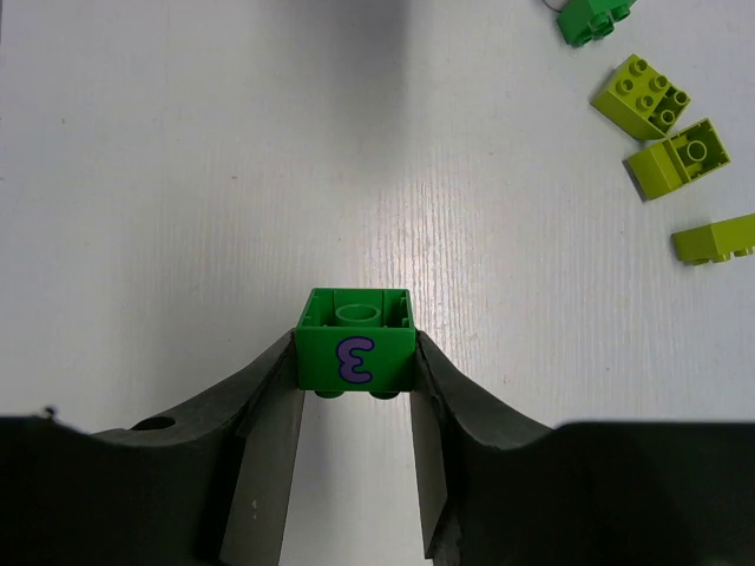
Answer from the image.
**If a laser pointer's dot moved from the green lego seen at <355, 335> to the green brick seen at <638, 99> on a screen displaying this picture, would it travel right or left?**
right

**Treating the image as a 2D array with row 0 at the bottom, is the green lego seen at <355, 335> in a lower-numbered row than the green brick seen at <638, 99>?**
yes

**The green brick seen at <638, 99> would end up on which side, right or left, if the picture were turned through 360°?**
right

**Reading the photo as a north-up map, which of the green brick seen at <638, 99> or the green lego seen at <355, 335> would you reach first when walking in from its northern edge?**
the green brick

